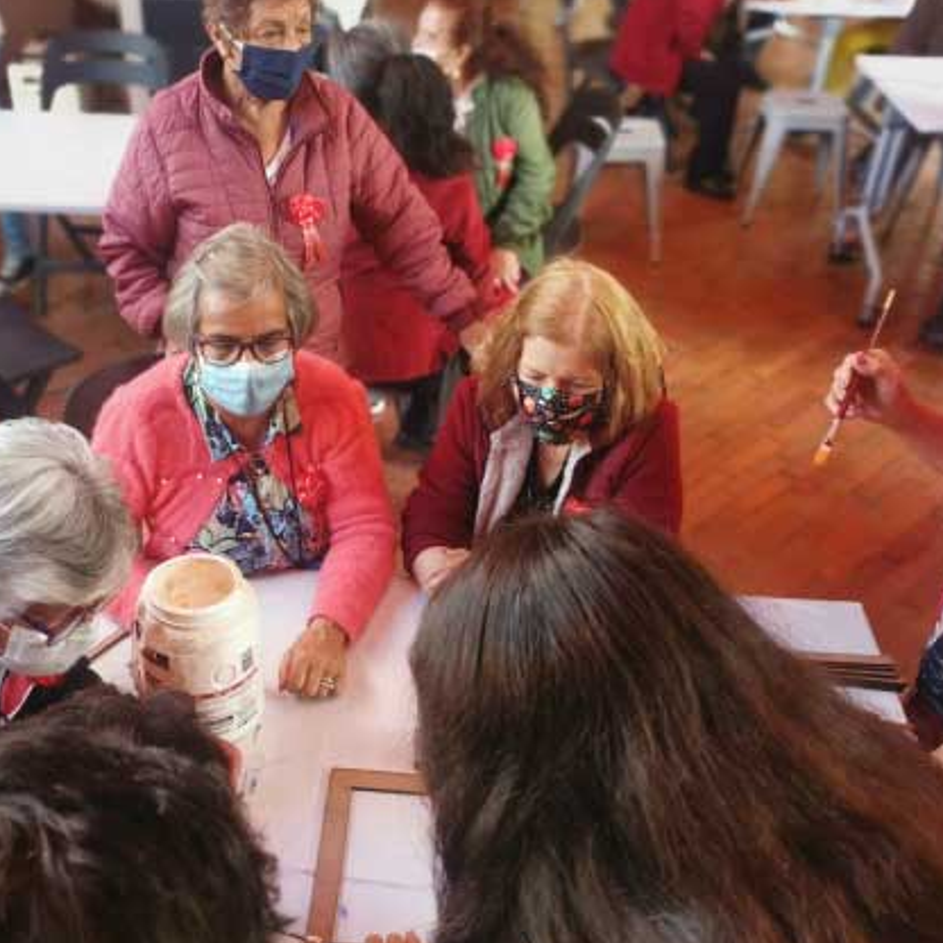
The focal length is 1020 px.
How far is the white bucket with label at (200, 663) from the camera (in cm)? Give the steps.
Endpoints: (223, 556), (223, 739)
True size: about 18.3 cm
Size in the image = 739 - 556 = 183 px
Distance = focal length * true size / size in the image = 1020 * 18.3 / 183 = 102.0 cm
